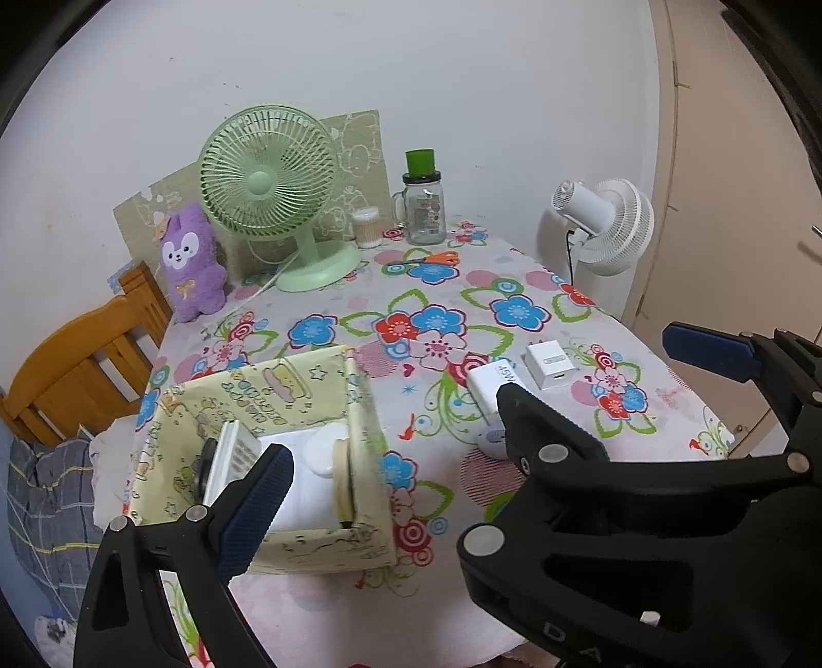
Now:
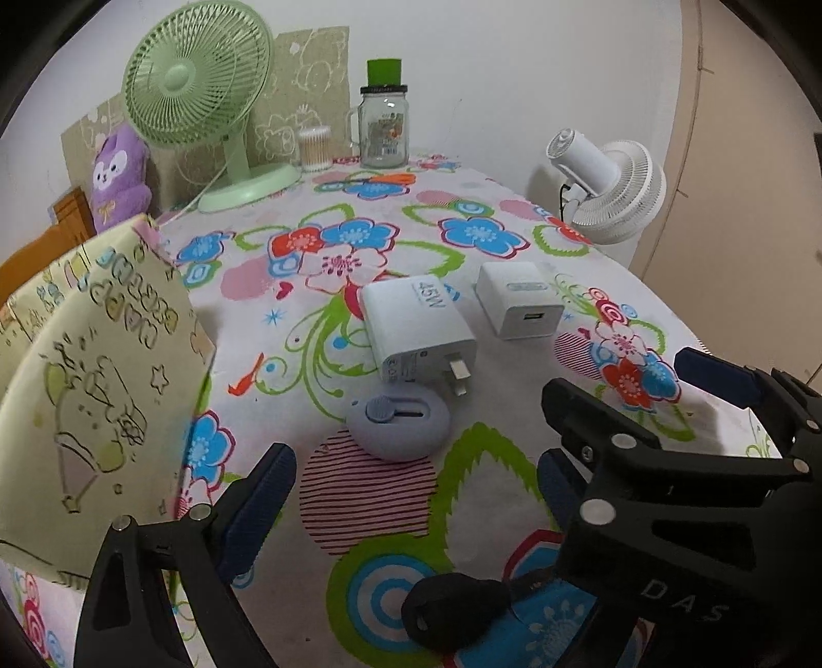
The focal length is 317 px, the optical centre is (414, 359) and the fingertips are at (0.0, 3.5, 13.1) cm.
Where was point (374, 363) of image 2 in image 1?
[480, 412]
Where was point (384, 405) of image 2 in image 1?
[495, 434]
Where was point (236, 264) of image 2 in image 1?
[356, 348]
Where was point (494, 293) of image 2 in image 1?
[537, 366]
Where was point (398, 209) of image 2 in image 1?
[458, 294]
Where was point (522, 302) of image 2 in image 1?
[553, 371]
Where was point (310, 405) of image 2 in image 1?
[453, 439]
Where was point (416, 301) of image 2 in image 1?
[500, 378]
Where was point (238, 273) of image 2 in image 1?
[362, 356]
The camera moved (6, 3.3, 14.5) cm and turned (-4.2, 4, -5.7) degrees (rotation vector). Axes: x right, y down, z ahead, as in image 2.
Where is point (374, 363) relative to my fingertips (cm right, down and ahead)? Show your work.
In image 1: (480, 412)
Lens distortion: small
Corrected for the turn = (480, 412) rotated by (4.2, -4, 5.7) degrees = (452, 393)
Shift in x = 452 - 374 = 78 px
Pixels from centre = 452 - 414 = 38 px
Depth = (focal length × move right - pixels from centre × move ahead) / shift = (317 × 6 - 38 × 14.5) / 78 = (1902 - 551) / 78 = 1351 / 78 = 17.3 cm
Right of the camera = (x - centre x) × depth / focal length = (374 - 414) × 17.3 / 317 = -2.2 cm
Down from the camera = (y - centre y) × depth / focal length = (363 - 359) × 17.3 / 317 = 0.2 cm
Offset = (right, down, depth) - fingertips = (-2.2, 0.2, 17.3) - (0.0, 3.5, 13.1) = (-2.2, -3.3, 4.2) cm
Would the fingertips close on that exact spot? no
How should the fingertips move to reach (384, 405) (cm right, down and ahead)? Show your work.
In image 1: (495, 434)
Lens distortion: too large to triangulate
Estimated depth ≈ 13.3 cm
Right of the camera = (x - centre x) × depth / focal length = (384 - 414) × 13.3 / 317 = -1.3 cm
Down from the camera = (y - centre y) × depth / focal length = (405 - 359) × 13.3 / 317 = 1.9 cm
Offset = (right, down, depth) - fingertips = (-1.3, 1.9, 13.3) - (0.0, 3.5, 13.1) = (-1.3, -1.6, 0.2) cm
Would the fingertips close on that exact spot? maybe
